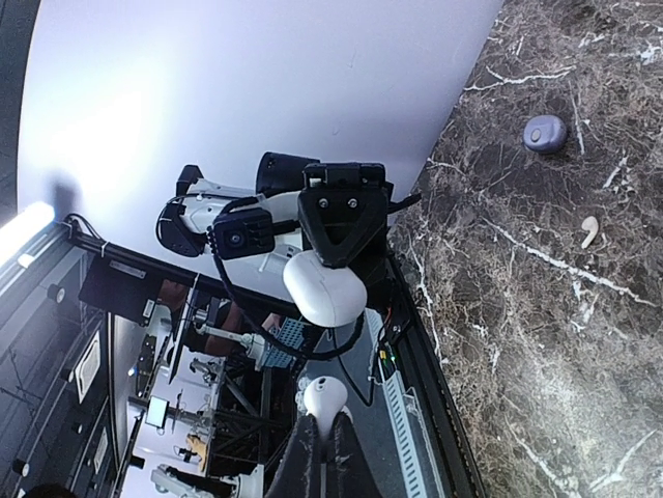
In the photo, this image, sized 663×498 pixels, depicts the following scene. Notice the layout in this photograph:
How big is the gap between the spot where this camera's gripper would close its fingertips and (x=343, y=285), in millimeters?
105

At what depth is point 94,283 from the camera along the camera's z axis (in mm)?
853

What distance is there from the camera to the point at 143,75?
1.982 feet

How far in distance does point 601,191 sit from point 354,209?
0.254 metres

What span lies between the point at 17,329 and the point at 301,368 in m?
3.696

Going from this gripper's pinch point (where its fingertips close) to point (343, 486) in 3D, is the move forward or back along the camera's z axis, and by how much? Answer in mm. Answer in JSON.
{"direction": "back", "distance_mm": 33}

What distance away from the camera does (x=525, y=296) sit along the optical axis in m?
0.341

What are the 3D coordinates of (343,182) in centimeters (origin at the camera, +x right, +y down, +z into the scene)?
(1.6, -5.1, 26.2)

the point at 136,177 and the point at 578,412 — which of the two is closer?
the point at 578,412

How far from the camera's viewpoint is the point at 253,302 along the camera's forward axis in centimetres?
86.6

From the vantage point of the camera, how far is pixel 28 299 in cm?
297.8

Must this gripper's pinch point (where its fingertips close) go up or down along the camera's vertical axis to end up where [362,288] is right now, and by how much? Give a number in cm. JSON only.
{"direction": "up", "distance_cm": 3.1}

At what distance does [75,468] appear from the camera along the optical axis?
12.215ft

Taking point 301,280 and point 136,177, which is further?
point 136,177

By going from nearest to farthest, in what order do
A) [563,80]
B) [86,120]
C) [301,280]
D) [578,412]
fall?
1. [301,280]
2. [578,412]
3. [563,80]
4. [86,120]

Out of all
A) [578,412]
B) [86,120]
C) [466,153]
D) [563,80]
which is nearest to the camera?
[578,412]

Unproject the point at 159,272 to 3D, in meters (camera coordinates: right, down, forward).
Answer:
(-0.403, 0.055, 0.817)

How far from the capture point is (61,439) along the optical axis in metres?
3.569

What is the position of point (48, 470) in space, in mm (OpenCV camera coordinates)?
(-3754, 3019, 3201)

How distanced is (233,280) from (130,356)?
5.533m

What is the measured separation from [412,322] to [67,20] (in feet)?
3.015

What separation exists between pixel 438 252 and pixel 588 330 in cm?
30.4

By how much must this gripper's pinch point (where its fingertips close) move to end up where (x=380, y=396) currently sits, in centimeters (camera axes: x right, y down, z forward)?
(9.8, 19.1, 45.7)

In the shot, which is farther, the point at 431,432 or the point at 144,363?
the point at 144,363

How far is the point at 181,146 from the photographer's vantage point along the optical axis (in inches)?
26.95

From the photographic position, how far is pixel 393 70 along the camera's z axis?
63.4cm

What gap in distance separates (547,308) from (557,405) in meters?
0.098
